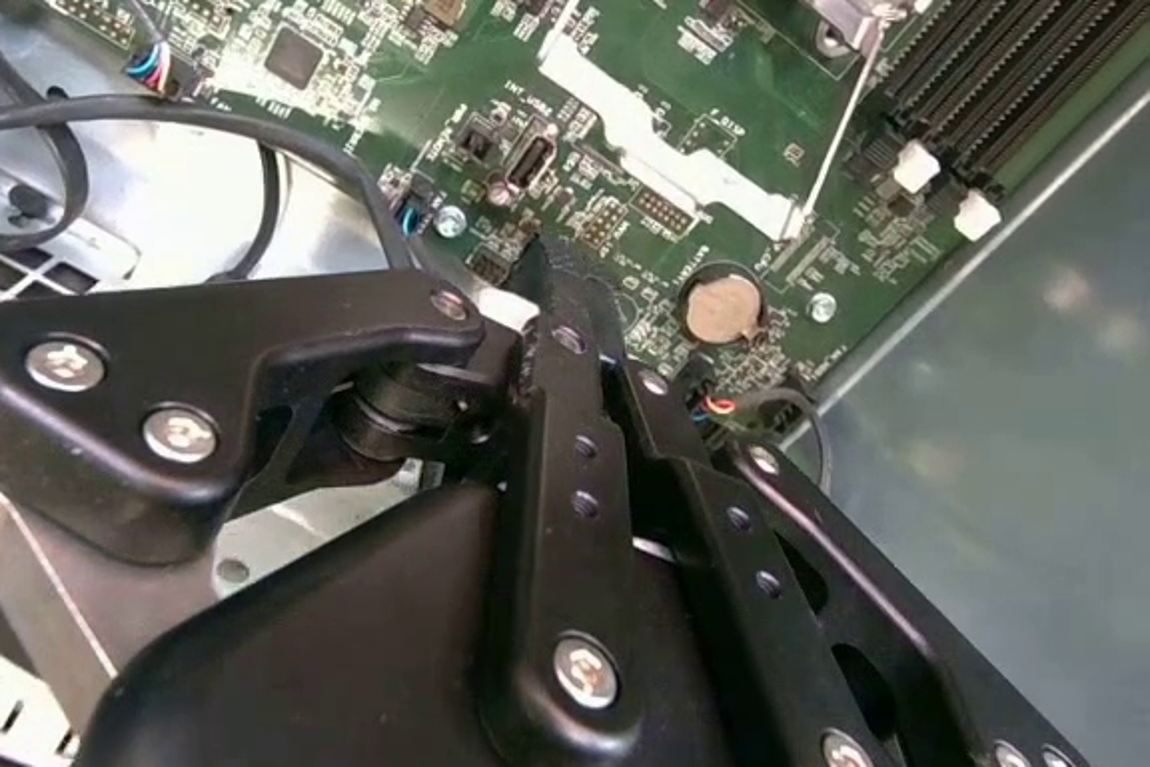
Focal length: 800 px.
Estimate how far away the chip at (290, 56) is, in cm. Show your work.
True size: about 1.1 cm
Edge pixels: (272, 45), (315, 71)
Size in pixels = sqrt((315 - 272)^2 + (71 - 45)^2) = 50 px
Depth = focal length * true size / size in pixels = 800 * 1.1 / 50 = 17.6 cm
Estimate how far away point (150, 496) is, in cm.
6.4
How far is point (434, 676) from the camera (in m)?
0.063
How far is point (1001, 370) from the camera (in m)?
0.192
